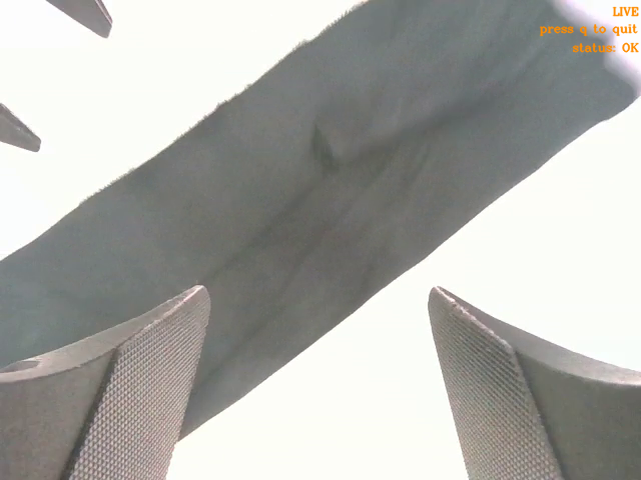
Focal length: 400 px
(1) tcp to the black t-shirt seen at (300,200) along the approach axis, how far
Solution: 0.176 m.
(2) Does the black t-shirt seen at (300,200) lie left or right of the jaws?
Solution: Left.
